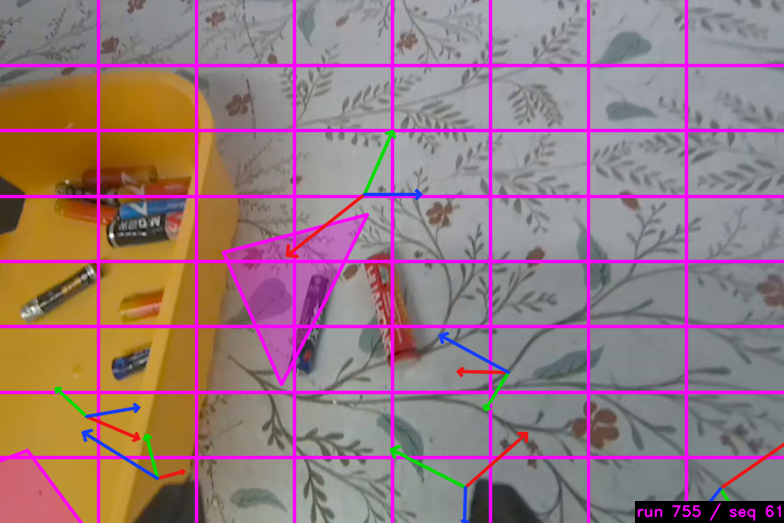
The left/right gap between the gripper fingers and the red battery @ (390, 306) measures 2 centimetres to the right.
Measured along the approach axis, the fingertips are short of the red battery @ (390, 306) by 13 centimetres.
